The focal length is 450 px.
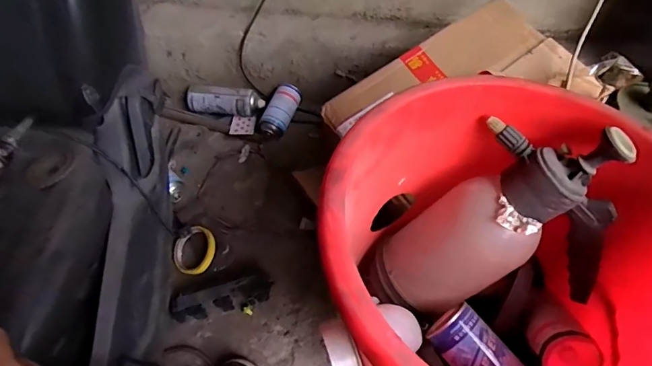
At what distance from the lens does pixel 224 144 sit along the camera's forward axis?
1125 millimetres

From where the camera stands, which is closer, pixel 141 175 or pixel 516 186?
pixel 516 186

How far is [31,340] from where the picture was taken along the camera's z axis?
544 millimetres

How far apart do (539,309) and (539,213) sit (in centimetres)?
14.6

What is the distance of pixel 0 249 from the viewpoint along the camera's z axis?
595mm

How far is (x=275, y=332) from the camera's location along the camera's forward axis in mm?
845

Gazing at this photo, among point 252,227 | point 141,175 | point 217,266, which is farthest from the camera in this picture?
point 252,227

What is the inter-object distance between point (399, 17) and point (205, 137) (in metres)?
0.550

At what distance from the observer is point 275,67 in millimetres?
1132

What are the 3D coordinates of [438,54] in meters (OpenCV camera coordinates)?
(0.213, -0.244, 0.849)

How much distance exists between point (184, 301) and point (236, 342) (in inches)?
4.92

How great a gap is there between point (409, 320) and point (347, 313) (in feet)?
0.811

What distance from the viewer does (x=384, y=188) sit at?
0.564 metres

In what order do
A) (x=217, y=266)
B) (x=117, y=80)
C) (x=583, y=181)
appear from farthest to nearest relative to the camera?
1. (x=217, y=266)
2. (x=117, y=80)
3. (x=583, y=181)

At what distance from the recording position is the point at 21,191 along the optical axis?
0.639 m

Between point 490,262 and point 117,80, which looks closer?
point 490,262

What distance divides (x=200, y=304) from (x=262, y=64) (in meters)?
0.600

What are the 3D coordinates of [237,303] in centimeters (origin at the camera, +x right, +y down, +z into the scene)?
(-17.3, 23.6, 87.1)

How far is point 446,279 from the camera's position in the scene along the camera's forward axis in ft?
1.862

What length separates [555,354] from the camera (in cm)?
51.3

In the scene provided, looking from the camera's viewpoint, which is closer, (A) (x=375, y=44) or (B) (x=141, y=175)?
(B) (x=141, y=175)

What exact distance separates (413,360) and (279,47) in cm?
93.2

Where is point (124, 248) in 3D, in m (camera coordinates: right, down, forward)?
(-0.309, 0.101, 0.685)
